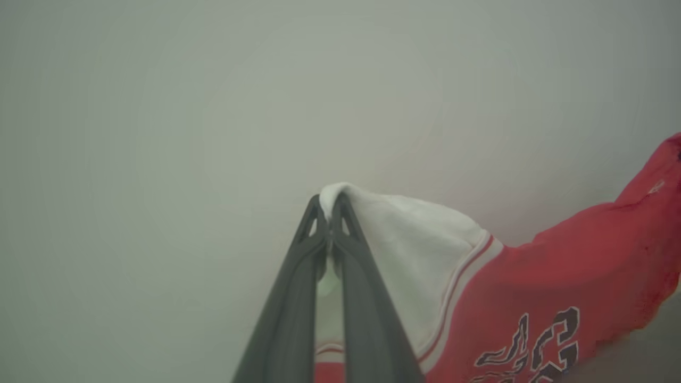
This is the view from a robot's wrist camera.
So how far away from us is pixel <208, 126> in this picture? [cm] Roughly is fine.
26 cm, roughly.
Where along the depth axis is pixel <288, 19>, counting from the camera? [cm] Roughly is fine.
It's about 26 cm away.
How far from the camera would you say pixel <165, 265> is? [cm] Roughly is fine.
It's roughly 27 cm from the lens.
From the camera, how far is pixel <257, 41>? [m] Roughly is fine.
Estimated at 0.26 m.
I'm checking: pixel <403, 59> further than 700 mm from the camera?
No.
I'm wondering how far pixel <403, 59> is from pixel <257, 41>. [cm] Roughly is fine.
Somewhere around 16 cm.
